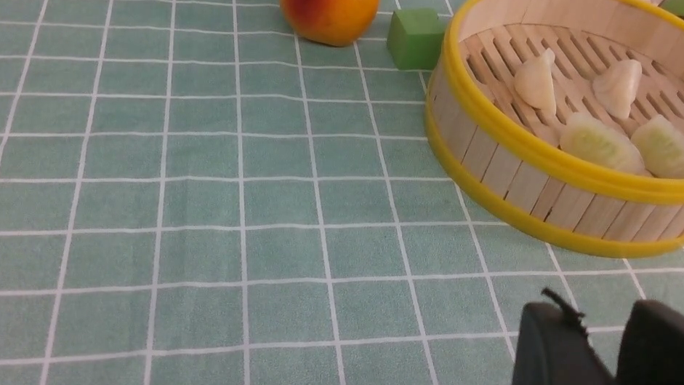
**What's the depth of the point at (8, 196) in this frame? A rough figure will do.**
About 38 cm

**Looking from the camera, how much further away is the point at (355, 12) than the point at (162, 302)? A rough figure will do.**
About 15 cm

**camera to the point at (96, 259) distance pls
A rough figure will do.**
About 36 cm

